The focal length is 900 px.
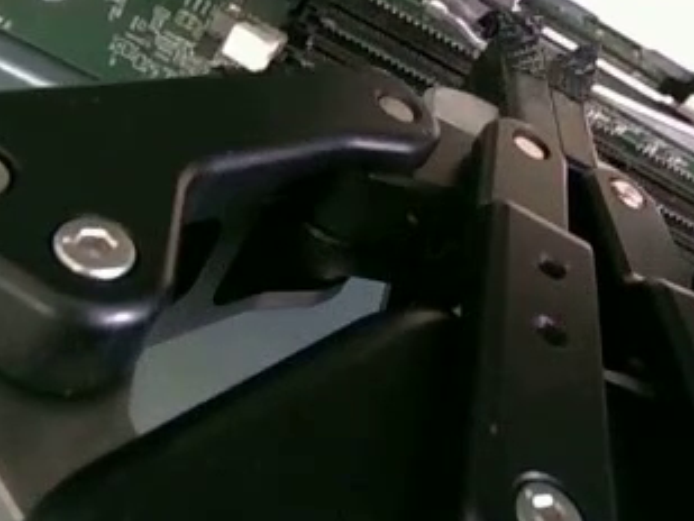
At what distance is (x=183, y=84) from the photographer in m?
0.098

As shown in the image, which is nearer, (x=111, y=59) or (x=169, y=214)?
(x=169, y=214)

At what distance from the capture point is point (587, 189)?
0.120 meters

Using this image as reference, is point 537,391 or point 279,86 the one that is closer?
point 537,391

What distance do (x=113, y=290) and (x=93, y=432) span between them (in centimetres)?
1.1

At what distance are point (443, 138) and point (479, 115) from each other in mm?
13

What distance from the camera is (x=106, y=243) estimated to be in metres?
0.076

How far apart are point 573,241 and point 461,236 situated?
0.043 feet

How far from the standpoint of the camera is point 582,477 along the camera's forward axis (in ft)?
0.224

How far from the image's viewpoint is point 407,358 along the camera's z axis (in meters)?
0.083

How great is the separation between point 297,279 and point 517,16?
0.077 m

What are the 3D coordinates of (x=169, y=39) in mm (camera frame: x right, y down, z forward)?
(-36, -45, 183)

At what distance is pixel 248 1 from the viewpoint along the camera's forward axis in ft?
0.522

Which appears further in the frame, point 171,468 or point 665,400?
point 665,400

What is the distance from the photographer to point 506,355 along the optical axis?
0.077 m

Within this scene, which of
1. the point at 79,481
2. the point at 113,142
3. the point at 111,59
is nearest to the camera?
the point at 79,481

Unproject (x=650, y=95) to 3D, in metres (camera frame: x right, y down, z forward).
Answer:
(0.059, -0.032, 0.168)

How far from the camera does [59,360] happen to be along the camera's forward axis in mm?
73

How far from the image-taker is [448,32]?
17.1 centimetres

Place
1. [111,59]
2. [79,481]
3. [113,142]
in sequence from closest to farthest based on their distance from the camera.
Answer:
[79,481] < [113,142] < [111,59]

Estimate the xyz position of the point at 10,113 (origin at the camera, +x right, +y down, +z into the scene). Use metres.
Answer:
(-0.030, -0.014, 0.084)

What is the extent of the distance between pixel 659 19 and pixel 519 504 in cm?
11.9
